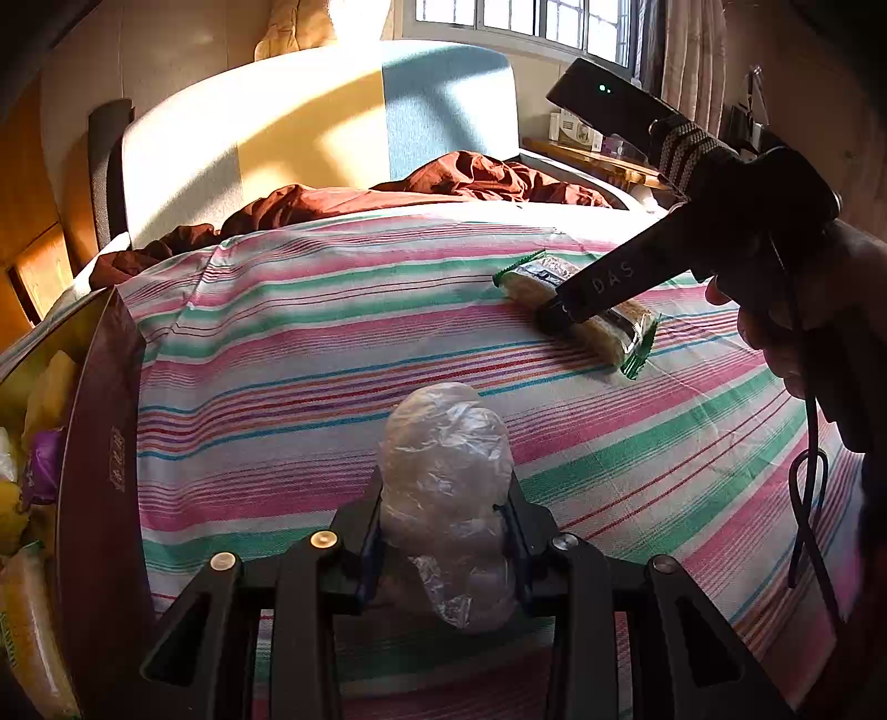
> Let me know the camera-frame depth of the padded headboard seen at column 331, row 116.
599 millimetres
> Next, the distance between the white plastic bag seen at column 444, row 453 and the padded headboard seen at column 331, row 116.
887 millimetres
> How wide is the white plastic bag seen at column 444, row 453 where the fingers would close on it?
32 millimetres
